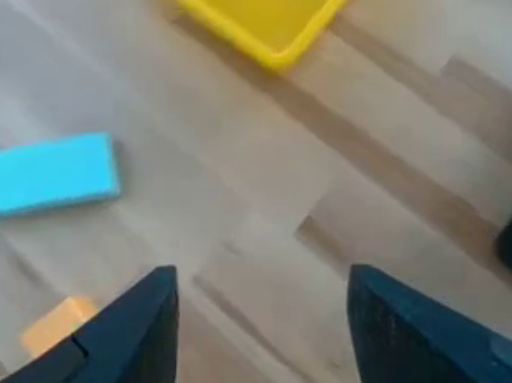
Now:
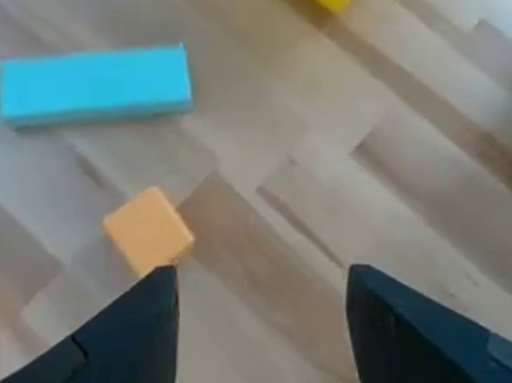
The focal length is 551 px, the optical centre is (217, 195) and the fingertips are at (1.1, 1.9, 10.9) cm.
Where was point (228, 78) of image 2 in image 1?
[163, 158]
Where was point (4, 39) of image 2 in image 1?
out of view
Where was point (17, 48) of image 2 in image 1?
out of view
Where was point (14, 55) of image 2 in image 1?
out of view
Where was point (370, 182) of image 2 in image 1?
[316, 264]
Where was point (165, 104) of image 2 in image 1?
[91, 195]
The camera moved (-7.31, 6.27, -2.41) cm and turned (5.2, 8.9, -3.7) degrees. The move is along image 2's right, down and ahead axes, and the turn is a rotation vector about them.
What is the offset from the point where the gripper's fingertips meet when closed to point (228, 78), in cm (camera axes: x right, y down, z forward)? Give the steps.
In image 1: (163, 158)
Lens distortion: small
With the camera's turn undone = (163, 158) rotated by (-5.2, -8.9, 3.7) degrees = (76, 201)
Shift in x = 76 - 228 = -152 px
Pixels from centre = 76 - 217 = -141 px
Depth = (focal length * move right - pixels from centre * move ahead) / shift = (551 * (-7.31) - (-141) * (-2.41)) / (-152) = (-4027.81 - 339.81) / (-152) = -4367.62 / (-152) = 28.7 cm
Right of the camera = (x - centre x) * depth / focal length = (228 - 217) * 28.7 / 551 = 0.6 cm
Down from the camera = (y - centre y) * depth / focal length = (78 - 195) * 28.7 / 551 = -6.1 cm
Offset = (right, down, depth) - fingertips = (0.6, -6.1, 28.7) - (1.1, 1.9, 10.9) = (-0.5, -8.0, 17.8) cm
Would closing now pinch that exact spot? no
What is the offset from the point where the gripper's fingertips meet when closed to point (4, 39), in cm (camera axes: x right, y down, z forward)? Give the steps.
In image 1: out of view, so can't triangulate
Depth ~ 28.0 cm
Right of the camera = (x - centre x) * depth / focal length = (4 - 217) * 28.0 / 551 = -10.8 cm
Down from the camera = (y - centre y) * depth / focal length = (39 - 195) * 28.0 / 551 = -7.9 cm
Offset = (right, down, depth) - fingertips = (-10.8, -7.9, 28.0) - (1.1, 1.9, 10.9) = (-11.9, -9.8, 17.1) cm
Would closing now pinch that exact spot? no
